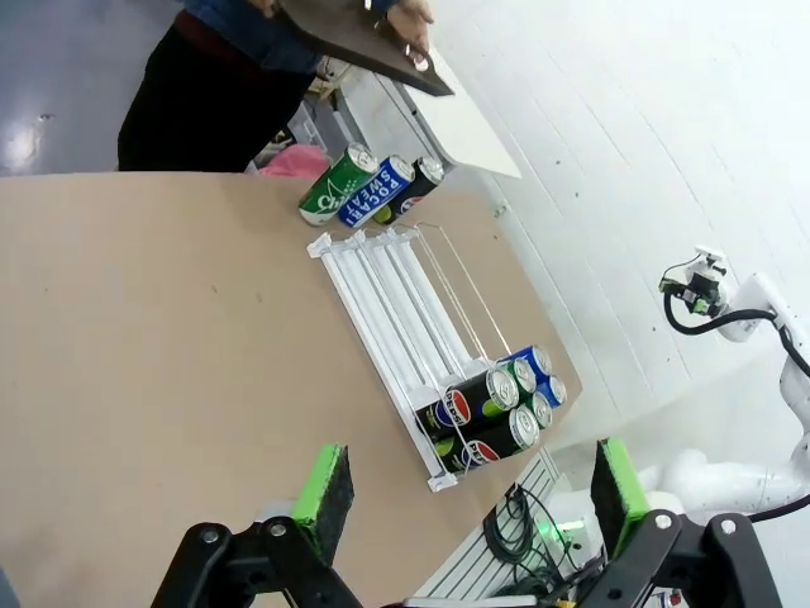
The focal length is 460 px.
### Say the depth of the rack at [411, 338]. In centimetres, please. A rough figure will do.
69

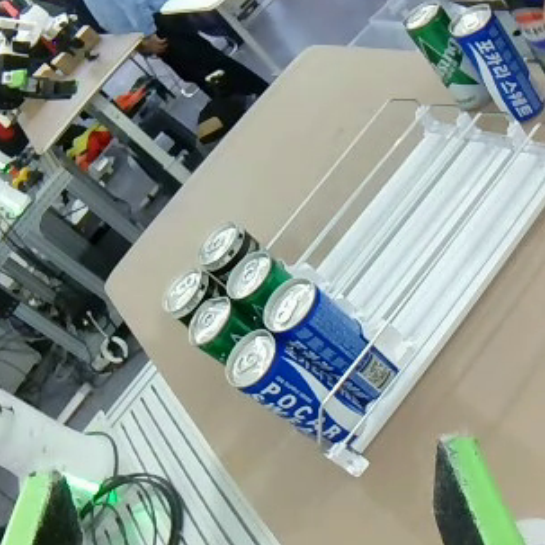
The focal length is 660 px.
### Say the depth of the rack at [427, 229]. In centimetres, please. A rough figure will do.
68

